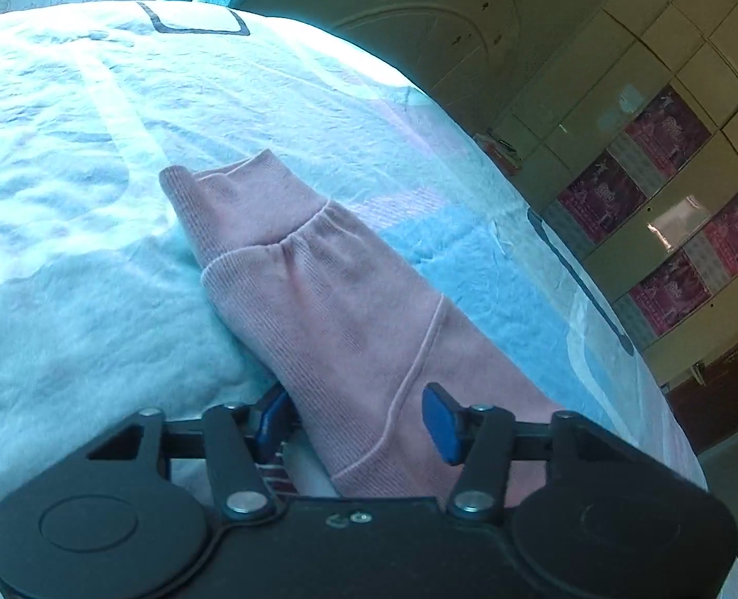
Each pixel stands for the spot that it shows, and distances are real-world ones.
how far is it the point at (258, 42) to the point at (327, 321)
About 0.288 metres.

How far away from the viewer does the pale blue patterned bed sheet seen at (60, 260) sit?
The camera is 0.108 metres from the pale blue patterned bed sheet seen at (60, 260).

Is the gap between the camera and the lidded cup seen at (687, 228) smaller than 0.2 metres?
I can't see the lidded cup here.

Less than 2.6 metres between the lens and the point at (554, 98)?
yes

